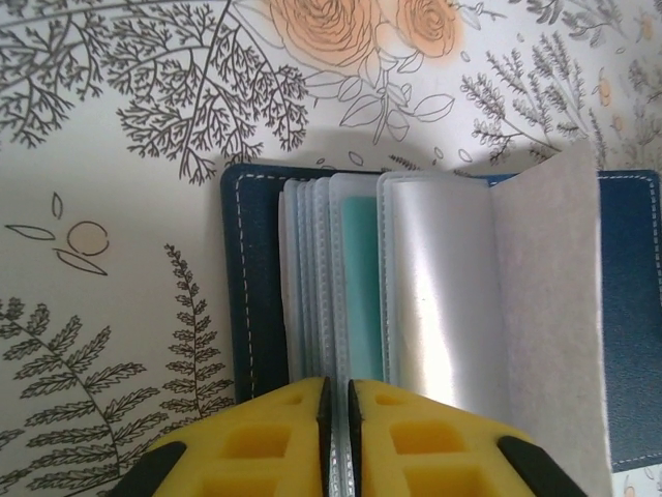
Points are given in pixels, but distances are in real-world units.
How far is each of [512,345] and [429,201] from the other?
5.2cm

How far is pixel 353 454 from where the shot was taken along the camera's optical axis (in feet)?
0.291

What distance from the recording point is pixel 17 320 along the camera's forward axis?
0.251 feet

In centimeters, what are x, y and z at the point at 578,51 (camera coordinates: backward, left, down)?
(-18.8, -11.5, -9.3)

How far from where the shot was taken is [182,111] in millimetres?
94

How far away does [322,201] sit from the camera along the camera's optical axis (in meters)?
0.099

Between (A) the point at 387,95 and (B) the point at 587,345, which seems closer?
(B) the point at 587,345

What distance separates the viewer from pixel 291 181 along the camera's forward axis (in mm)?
101

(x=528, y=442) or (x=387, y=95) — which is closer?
(x=528, y=442)

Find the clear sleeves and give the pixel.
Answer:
(440, 290)

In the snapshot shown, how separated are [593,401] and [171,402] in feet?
0.332

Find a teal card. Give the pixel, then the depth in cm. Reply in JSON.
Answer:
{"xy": [360, 280], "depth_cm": 10.0}

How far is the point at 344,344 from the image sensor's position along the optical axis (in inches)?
3.83

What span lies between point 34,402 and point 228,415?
3.9cm

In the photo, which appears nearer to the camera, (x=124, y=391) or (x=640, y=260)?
(x=124, y=391)

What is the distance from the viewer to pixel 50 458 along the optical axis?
78 mm

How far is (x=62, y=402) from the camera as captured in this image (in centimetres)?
8.0

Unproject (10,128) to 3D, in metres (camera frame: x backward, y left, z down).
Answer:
(-0.077, 0.063, -0.023)

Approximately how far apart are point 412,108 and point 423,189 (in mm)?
39
